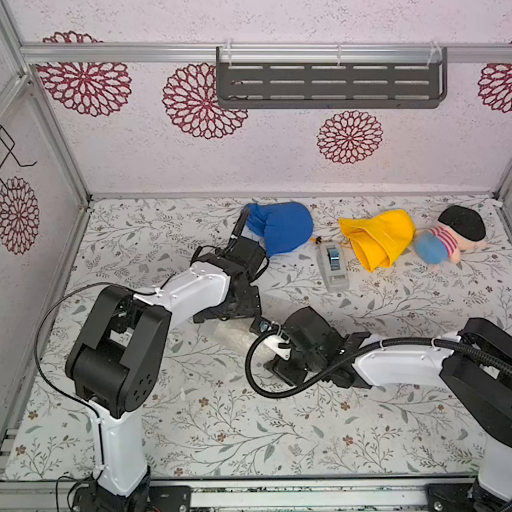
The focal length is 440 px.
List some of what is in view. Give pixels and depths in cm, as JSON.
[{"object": "yellow cloth raincoat", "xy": [377, 239], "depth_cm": 104.5}, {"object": "aluminium front rail frame", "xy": [226, 509], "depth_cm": 77.2}, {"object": "grey tape dispenser", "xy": [333, 254], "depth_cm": 105.0}]
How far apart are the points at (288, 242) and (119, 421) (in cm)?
67.2
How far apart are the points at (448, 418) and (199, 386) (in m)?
0.495
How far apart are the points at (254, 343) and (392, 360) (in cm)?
26.5
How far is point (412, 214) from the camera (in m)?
1.193
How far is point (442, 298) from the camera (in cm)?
103.3
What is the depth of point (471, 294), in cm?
103.6
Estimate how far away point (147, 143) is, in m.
1.146
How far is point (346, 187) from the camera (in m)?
1.274
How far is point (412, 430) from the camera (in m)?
0.846
